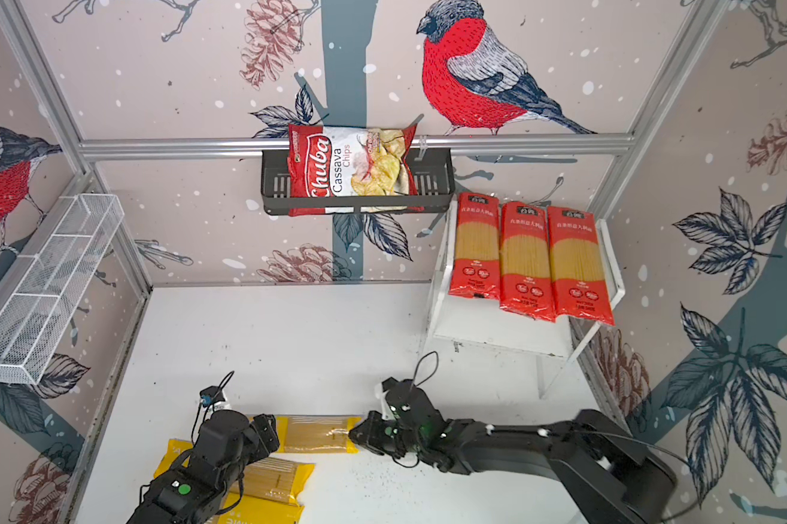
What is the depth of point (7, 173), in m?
0.781
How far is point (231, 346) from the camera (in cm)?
109.9
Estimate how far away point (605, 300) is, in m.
0.724
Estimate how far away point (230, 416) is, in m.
0.652
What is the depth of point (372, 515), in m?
0.841
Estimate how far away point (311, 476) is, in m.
0.877
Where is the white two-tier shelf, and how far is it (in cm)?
(556, 343), 90.1 cm
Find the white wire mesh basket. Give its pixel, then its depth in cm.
(12, 349), 70.7 cm
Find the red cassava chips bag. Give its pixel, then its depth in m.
(322, 160), 0.885 m
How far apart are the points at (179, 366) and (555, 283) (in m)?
0.855
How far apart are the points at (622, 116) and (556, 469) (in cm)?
82.3
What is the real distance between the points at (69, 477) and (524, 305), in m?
0.970
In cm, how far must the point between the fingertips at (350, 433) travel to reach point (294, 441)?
11.9
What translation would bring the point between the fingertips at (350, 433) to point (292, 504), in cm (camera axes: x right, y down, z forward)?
-11.5, 12.2, -5.5
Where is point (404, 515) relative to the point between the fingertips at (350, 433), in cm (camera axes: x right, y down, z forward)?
10.2, 14.5, -5.3
